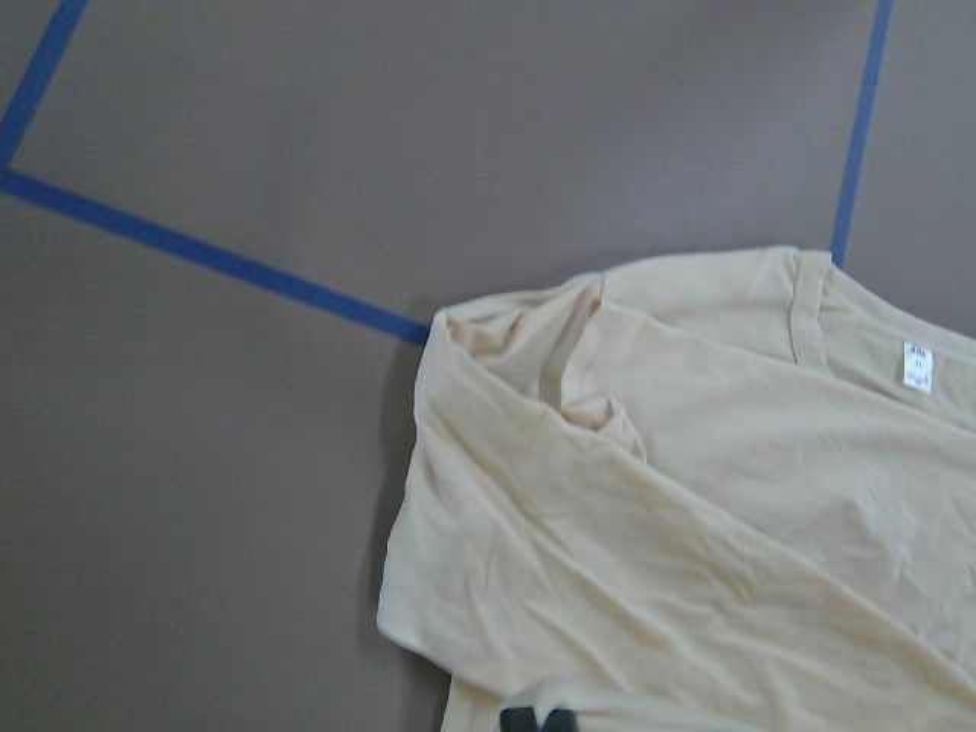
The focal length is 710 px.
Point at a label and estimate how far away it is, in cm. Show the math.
Pixel: (920, 359)
Endpoints: (917, 389), (919, 346)
Apparent size = √((919 - 917)² + (389 - 346)²) = 43 px
True size ≈ 2.5 cm
Depth = focal length × true size / apparent size = 710 × 2.5 / 43 = 41.3 cm
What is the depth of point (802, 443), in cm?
37.0
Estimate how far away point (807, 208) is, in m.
0.398
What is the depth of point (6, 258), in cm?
28.6
